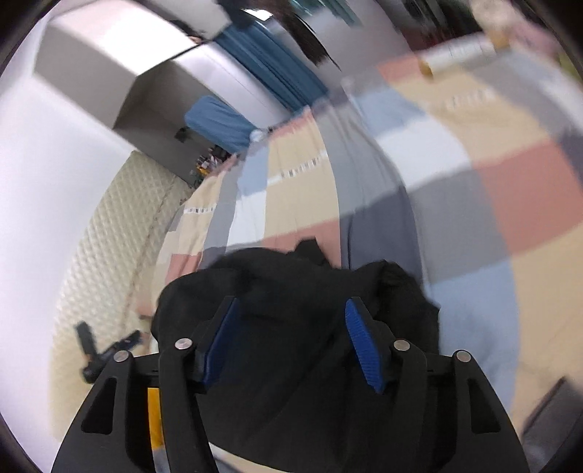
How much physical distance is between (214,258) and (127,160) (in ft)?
3.10

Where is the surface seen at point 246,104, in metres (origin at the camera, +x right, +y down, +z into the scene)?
(-0.312, -0.998, 1.381)

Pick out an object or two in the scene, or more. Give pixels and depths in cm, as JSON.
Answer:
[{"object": "padded headboard", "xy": [116, 237], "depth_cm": 89.4}]

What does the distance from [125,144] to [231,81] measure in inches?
34.71

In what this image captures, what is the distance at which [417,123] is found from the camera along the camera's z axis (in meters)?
0.40

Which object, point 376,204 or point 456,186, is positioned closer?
point 456,186

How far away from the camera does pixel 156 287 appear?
82.7 cm

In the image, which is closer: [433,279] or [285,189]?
[433,279]

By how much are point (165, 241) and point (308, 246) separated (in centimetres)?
83.1

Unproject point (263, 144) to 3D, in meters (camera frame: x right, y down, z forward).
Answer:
(-0.108, -0.412, 0.879)

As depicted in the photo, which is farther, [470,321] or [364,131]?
[364,131]

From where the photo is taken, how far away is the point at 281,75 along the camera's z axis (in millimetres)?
1604

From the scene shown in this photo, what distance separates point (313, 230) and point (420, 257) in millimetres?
252

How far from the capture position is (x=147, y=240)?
3.382 ft

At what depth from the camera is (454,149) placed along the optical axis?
1.039 feet

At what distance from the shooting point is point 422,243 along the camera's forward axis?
0.30 meters

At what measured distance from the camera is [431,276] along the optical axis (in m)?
0.27

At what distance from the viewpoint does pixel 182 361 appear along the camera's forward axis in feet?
0.21
